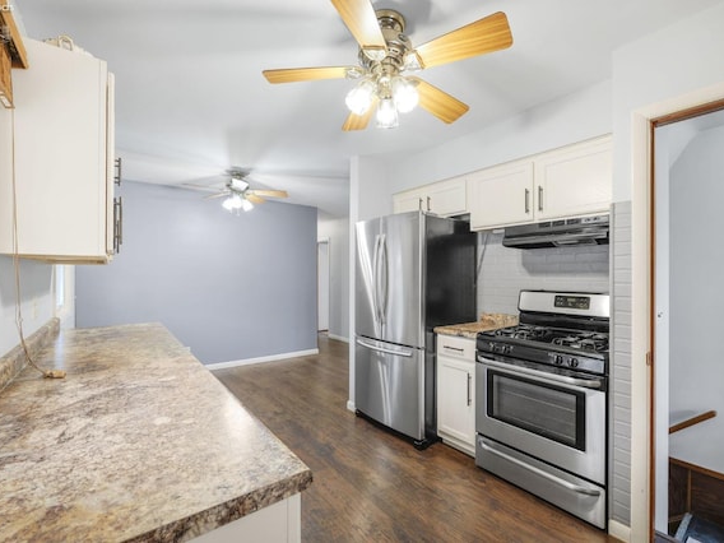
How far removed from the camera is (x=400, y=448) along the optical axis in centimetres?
277

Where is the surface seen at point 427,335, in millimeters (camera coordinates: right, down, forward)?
(514, 500, 2781)

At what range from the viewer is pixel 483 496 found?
2130 millimetres

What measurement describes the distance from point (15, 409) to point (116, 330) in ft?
5.46

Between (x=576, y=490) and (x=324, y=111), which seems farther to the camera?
(x=324, y=111)

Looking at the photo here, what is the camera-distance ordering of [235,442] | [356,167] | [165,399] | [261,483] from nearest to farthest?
[261,483]
[235,442]
[165,399]
[356,167]

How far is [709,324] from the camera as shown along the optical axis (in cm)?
249

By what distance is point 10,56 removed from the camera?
110cm

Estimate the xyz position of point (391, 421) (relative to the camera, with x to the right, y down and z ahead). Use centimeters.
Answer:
(25, 123, 295)

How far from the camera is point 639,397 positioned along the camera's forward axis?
173 cm

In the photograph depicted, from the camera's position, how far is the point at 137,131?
2952 mm

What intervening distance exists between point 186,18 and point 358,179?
6.69ft

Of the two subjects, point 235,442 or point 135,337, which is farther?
point 135,337

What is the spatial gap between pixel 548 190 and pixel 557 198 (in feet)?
0.28

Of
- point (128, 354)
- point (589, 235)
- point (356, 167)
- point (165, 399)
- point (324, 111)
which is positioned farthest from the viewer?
point (356, 167)

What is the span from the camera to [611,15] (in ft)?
5.19

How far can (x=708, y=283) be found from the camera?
98.7 inches

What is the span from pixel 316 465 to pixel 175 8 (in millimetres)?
2700

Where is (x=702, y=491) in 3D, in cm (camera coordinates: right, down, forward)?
(231, 149, 237)

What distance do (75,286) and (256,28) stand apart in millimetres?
3968

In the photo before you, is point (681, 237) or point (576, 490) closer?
point (576, 490)

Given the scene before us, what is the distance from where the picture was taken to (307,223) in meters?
5.85

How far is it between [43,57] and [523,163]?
2.57 m
